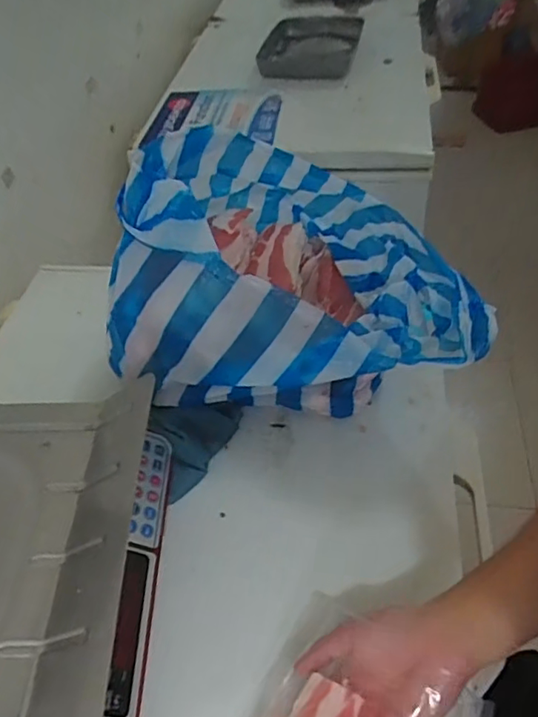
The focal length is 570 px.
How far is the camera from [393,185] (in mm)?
1128

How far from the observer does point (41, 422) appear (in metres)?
0.596

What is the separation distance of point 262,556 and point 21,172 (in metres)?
0.770

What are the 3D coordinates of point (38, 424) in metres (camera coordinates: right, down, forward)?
(-0.240, 0.069, 0.594)

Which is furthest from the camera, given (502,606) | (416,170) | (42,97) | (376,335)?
(416,170)

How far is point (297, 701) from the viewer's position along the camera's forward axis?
47.1 centimetres

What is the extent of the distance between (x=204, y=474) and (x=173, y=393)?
101mm

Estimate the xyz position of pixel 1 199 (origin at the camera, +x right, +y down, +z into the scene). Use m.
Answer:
(-0.437, -0.259, 0.931)

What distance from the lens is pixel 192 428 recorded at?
2.215 ft

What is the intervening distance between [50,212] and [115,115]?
1.142 feet

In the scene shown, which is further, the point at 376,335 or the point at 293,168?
the point at 293,168

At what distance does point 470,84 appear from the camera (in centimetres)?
255.4

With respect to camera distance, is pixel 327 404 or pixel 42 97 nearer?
pixel 327 404

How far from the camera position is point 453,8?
2432 millimetres

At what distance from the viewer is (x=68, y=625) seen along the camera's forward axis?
1.504 ft

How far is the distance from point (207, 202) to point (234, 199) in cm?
3.8

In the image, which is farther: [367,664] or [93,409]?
[93,409]

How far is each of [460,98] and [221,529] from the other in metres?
2.437

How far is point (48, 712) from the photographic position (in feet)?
1.387

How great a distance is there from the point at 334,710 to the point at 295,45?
1469 mm

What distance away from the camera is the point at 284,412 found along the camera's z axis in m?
0.710

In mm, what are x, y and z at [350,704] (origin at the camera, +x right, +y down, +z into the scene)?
(65, 274, 453)

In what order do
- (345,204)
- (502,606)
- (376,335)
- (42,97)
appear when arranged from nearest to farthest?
(502,606)
(376,335)
(345,204)
(42,97)
